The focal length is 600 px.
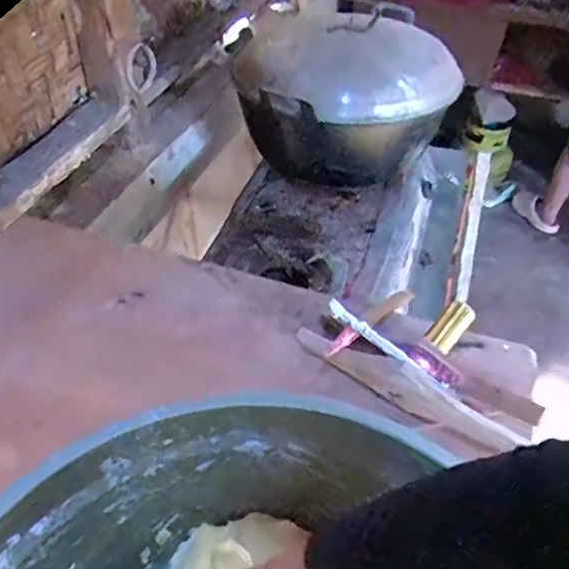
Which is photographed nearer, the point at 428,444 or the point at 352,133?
the point at 428,444

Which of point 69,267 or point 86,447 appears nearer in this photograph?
point 86,447

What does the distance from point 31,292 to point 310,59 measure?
2.013 feet

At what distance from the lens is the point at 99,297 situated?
782mm

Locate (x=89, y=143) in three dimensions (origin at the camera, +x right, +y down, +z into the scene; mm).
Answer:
(-350, -254, 1084)

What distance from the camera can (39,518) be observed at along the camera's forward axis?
16.86 inches

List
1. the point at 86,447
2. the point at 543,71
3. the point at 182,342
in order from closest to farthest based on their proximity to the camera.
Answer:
the point at 86,447
the point at 182,342
the point at 543,71

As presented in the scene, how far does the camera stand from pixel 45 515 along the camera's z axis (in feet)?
1.419

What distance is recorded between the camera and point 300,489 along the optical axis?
0.508 meters

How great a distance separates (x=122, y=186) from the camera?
47.27 inches

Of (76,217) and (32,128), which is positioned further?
(76,217)

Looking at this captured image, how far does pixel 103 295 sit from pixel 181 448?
0.360m

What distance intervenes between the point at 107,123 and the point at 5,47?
22.3cm

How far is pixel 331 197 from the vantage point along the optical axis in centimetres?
115.7

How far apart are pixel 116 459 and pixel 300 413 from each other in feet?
0.473

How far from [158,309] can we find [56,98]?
0.535m

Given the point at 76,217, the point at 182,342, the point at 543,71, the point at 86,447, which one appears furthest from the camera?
the point at 543,71

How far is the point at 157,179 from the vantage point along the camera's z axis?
4.057 feet

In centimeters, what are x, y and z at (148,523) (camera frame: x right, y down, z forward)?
(-11.3, 19.7, 49.9)

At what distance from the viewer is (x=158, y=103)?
125.8cm

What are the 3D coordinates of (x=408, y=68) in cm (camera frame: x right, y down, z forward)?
(21.4, -37.2, 103.5)

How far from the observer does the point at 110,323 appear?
2.450 feet

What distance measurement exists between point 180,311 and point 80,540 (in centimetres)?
33.8
